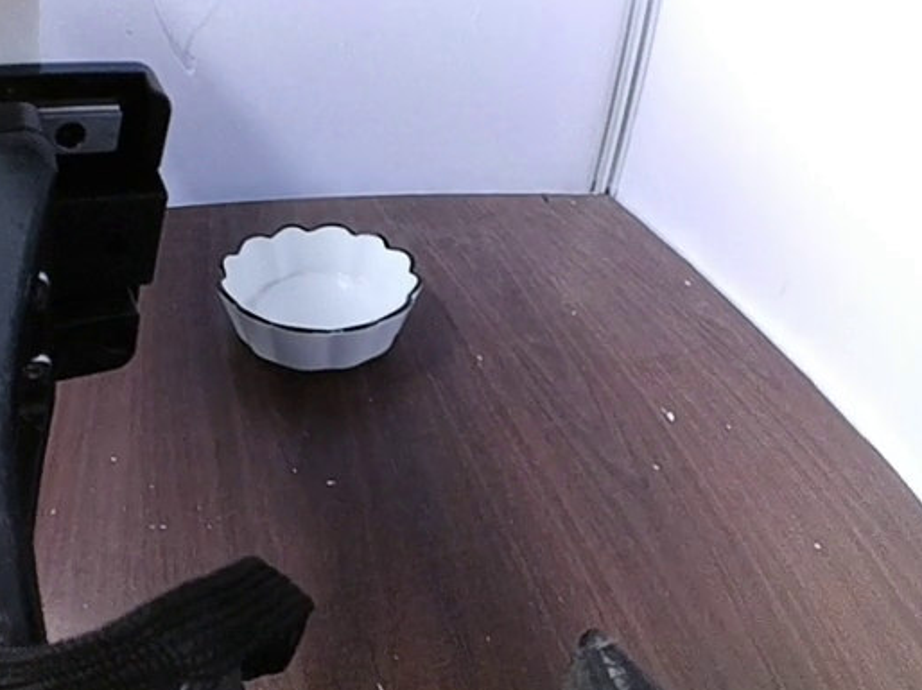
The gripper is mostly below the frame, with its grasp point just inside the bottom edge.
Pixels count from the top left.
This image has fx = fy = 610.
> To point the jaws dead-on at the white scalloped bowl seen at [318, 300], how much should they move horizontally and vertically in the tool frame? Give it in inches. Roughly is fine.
Move the gripper 2 inches to the left and 3 inches down.
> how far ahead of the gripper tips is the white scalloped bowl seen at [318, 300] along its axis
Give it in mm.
Roughly 368 millimetres ahead of the tips.
